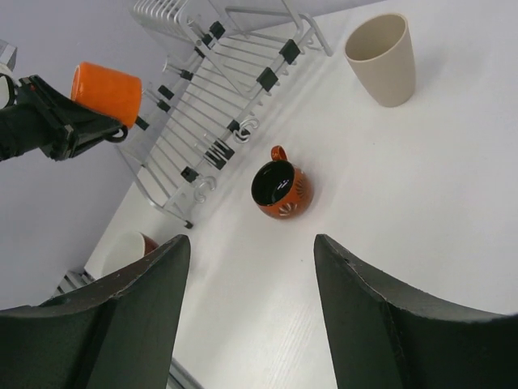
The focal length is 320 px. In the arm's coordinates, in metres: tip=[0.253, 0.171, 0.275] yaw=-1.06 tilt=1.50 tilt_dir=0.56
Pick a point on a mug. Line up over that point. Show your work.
Mug: at (281, 186)
Where the gripper would land: (392, 336)
Error right in the image ≈ -0.107 m
Error up in the image ≈ 0.219 m
Image right, in the arm's axes = (cos(yaw), sin(yaw)) = (cos(-1.06), sin(-1.06)) = (0.489, -0.872)
Image up, in the arm's axes = (-sin(yaw), cos(yaw)) = (0.872, 0.489)
Move = error right × image right + error up × image up = -0.107 × (0.489, -0.872) + 0.219 × (0.872, 0.489) = (0.139, 0.200) m
New position = tip + move = (0.253, 0.171) + (0.139, 0.200) = (0.392, 0.371) m
Length of the move = √(0.139² + 0.200²) = 0.244 m
Lined up to begin with (within 0.02 m)? 0.244 ≥ 0.02, so no
